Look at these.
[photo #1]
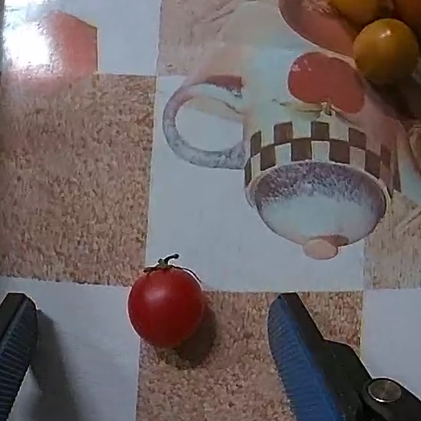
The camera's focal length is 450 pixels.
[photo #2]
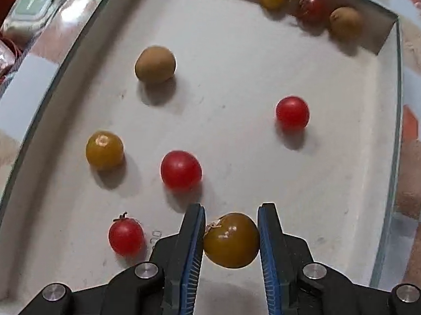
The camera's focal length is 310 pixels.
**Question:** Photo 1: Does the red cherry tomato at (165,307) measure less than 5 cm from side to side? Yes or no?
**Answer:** Yes

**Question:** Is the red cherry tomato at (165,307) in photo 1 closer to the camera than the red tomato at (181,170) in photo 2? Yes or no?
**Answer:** Yes

